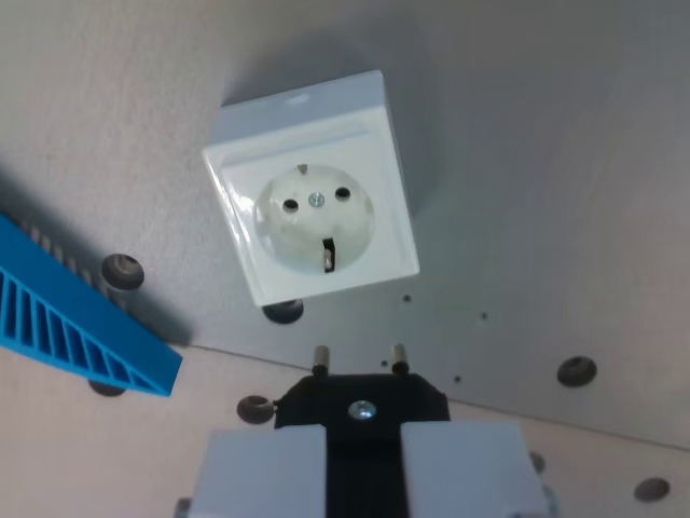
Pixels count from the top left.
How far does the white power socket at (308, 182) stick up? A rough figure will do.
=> 50 millimeters
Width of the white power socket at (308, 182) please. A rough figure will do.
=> 57 millimeters
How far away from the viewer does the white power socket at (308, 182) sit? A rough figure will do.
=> 224 millimeters
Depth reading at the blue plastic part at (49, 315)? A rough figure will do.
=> 258 millimeters
